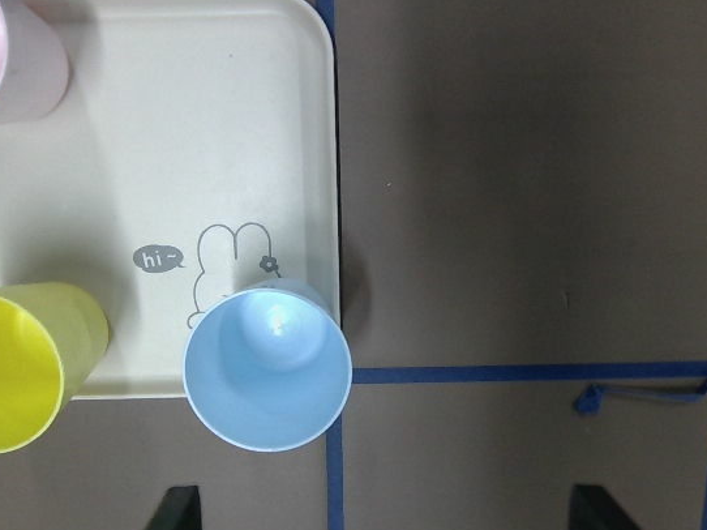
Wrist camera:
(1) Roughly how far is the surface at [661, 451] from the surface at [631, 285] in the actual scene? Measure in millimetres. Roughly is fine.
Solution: 109
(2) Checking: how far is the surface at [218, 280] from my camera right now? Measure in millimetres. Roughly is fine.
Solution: 349
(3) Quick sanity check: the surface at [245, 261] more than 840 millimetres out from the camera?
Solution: nope
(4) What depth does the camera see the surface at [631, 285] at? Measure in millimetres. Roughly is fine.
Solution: 358
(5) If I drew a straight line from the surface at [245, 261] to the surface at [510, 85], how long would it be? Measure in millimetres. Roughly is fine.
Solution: 178
